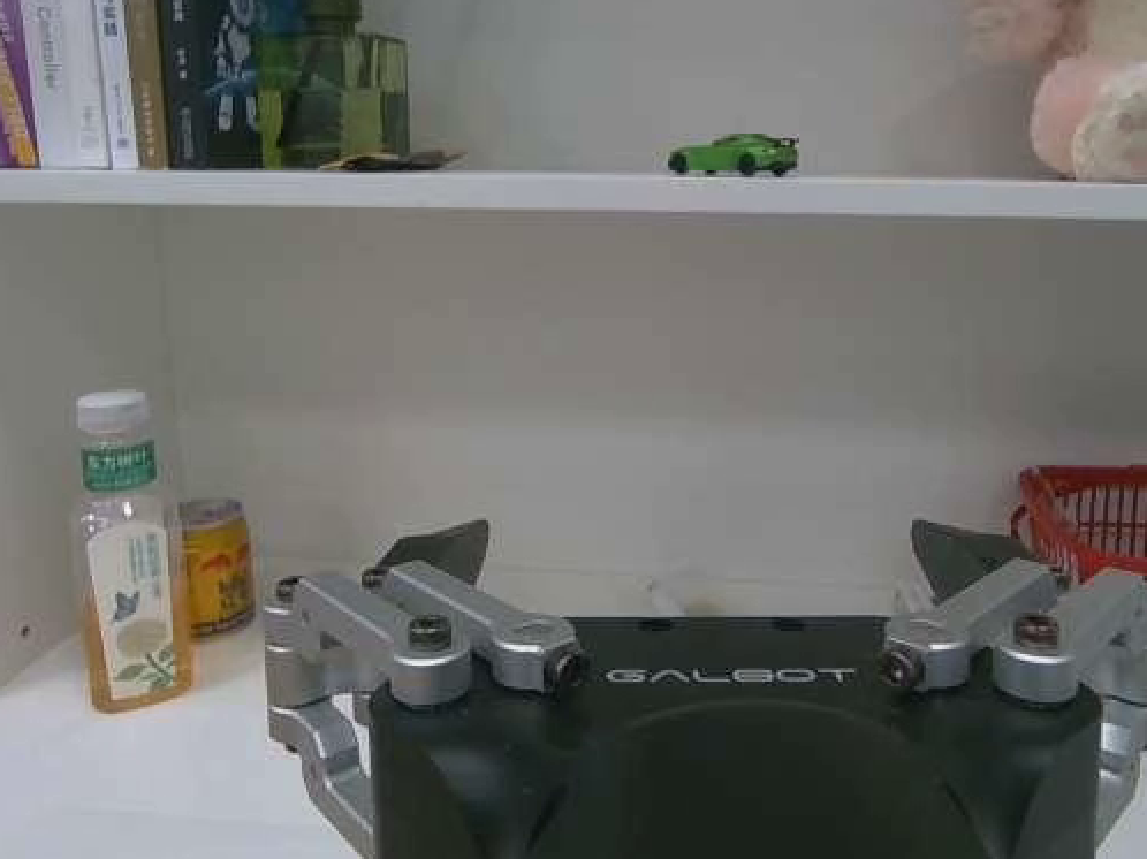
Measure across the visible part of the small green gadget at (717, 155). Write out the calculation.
Physical size: about 8.0 cm
Edges: (669, 155), (798, 155)
Size in the image = 798 - 669 = 129 px
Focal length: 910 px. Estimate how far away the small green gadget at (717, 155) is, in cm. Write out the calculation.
Depth = focal length * physical size / size in the image = 910 * 8.0 / 129 = 56.4 cm
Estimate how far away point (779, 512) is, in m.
0.760
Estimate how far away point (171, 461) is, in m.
0.789
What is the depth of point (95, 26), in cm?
54.6
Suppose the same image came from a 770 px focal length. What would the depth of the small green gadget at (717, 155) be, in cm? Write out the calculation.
Depth = focal length * physical size / size in the image = 770 * 8.0 / 129 = 47.8 cm
